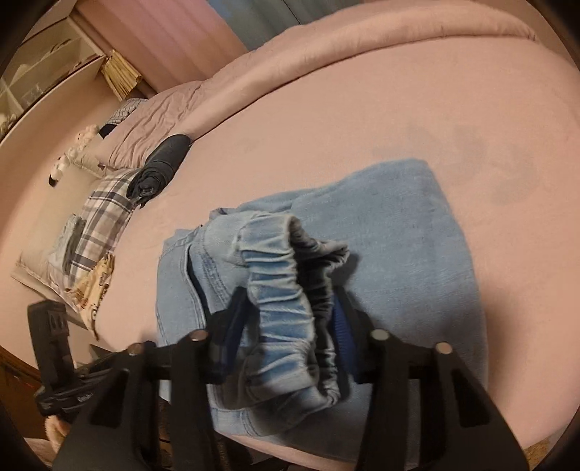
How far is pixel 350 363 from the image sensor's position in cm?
6.9

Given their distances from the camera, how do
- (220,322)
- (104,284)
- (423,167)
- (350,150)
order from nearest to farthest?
(220,322), (423,167), (350,150), (104,284)

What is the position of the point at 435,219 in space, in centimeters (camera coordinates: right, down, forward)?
(9.2, -1.2, 12.0)

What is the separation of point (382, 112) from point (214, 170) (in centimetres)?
29.5

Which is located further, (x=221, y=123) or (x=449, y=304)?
(x=221, y=123)

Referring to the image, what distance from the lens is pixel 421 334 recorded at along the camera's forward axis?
3.65 inches

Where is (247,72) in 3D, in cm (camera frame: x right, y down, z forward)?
(-12.6, -47.7, 50.3)

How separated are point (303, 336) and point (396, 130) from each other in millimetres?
202

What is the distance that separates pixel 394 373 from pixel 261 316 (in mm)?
62

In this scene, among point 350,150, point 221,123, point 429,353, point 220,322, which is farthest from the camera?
point 221,123

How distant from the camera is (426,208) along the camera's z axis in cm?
12.7

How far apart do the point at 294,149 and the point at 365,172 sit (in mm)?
123

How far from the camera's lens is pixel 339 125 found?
23.9 centimetres

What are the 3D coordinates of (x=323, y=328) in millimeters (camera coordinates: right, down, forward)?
(17, 46, 106)

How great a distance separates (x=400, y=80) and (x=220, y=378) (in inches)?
14.53

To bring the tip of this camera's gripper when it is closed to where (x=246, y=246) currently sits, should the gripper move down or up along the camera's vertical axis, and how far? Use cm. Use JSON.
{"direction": "up", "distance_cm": 3.3}

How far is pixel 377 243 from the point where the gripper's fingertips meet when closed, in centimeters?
6.4

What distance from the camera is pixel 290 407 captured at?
0.085 meters

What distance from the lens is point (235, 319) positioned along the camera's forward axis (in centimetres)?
8.5

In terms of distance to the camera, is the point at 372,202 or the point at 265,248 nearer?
the point at 265,248

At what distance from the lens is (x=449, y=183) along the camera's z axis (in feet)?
0.412

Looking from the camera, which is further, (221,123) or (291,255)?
(221,123)

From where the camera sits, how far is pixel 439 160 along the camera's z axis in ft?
0.454

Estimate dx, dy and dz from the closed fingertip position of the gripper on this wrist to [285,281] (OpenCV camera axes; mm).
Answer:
(-3, -18, -35)

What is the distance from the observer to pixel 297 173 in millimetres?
230

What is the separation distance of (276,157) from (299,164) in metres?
0.052

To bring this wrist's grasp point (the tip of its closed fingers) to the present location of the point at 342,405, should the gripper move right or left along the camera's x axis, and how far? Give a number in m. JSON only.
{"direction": "right", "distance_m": 0.027}
